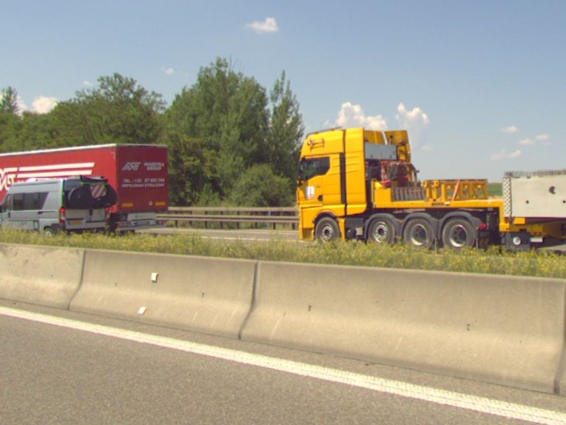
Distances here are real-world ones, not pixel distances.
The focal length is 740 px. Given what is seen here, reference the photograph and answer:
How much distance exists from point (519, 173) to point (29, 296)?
12553 mm

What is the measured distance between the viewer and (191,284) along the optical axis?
342 inches

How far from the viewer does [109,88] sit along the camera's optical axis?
64500mm

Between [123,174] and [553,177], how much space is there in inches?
758

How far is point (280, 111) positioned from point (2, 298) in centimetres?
5772

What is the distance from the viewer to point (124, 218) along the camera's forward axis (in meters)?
27.8

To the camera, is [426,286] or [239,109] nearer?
[426,286]

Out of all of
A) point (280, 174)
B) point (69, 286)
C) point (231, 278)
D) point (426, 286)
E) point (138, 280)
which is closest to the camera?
point (426, 286)

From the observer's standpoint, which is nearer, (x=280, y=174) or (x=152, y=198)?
(x=152, y=198)

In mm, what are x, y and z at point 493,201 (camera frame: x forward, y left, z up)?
(21710, -6319, 317)

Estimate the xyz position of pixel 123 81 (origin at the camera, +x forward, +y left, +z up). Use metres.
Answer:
(64.22, 13.50, 10.89)

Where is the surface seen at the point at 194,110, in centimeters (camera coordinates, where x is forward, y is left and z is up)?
(6565, 776, 873)

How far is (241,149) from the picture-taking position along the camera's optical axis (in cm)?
6440

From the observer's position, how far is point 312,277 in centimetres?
731

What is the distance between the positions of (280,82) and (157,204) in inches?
1509

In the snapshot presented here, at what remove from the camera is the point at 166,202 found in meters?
33.0

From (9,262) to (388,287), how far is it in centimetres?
736

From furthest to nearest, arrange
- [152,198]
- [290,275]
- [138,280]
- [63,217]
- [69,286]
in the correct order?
[152,198] → [63,217] → [69,286] → [138,280] → [290,275]

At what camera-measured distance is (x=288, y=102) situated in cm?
6930

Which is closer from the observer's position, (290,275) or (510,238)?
(290,275)

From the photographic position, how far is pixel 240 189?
194 ft

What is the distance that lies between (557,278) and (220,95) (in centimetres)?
6312

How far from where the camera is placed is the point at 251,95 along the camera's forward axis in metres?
67.2
